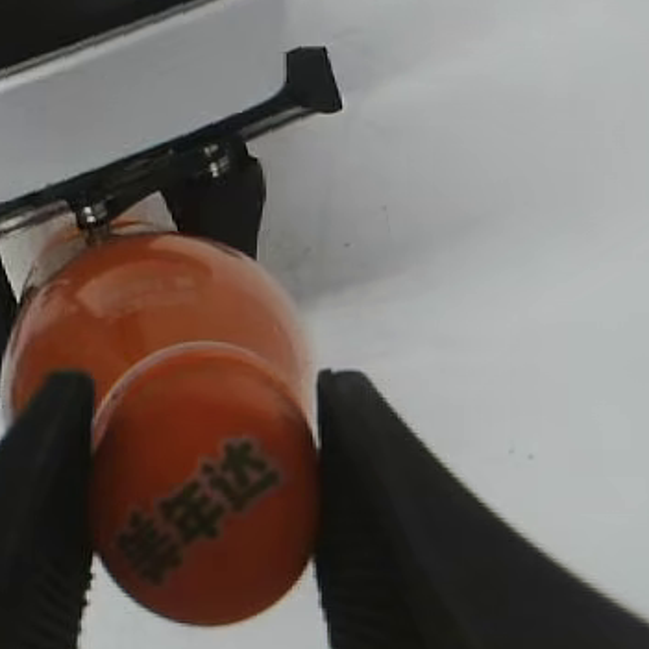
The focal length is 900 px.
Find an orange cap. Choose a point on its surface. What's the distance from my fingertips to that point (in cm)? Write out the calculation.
Where the fingertips would meet: at (208, 446), depth ~ 12.1 cm
Orange cap: at (206, 470), depth ~ 10.4 cm
Ahead = object depth - fingertip depth = 10.4 - 12.1 = -1.7 cm
Right of the fingertips ~ 0.0 cm
Down from the fingertips ~ -0.1 cm
Total distance = sqrt(ahead**2 + right**2 + down**2) = sqrt((-1.7)**2 + 0.0**2 + (-0.1)**2) = 1.7 cm
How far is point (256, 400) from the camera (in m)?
0.11
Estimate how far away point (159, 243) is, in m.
0.18
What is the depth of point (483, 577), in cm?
7.4
